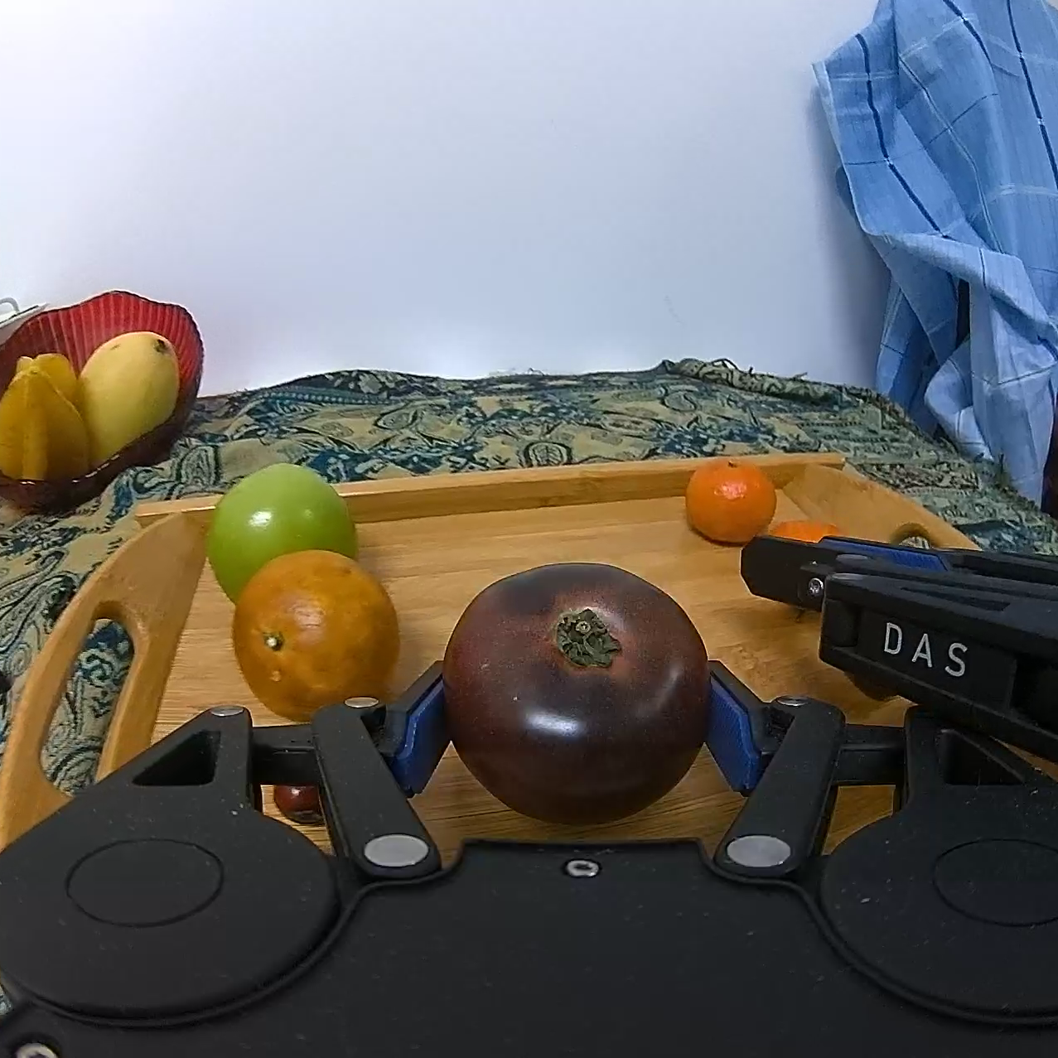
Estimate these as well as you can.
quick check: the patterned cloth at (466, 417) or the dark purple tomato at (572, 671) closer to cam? The dark purple tomato, I think.
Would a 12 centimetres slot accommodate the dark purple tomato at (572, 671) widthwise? yes
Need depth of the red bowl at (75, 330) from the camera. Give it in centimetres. About 38.9 centimetres from the camera.
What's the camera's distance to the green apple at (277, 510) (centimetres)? Depth: 19.9 centimetres.
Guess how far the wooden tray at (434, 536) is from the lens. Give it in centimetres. 27.5 centimetres from the camera.
